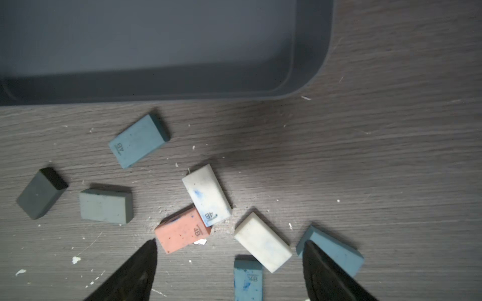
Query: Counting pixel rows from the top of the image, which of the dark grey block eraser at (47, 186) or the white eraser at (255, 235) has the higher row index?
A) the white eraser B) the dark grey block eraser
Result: A
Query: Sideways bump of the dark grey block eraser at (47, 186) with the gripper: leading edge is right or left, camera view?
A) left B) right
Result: A
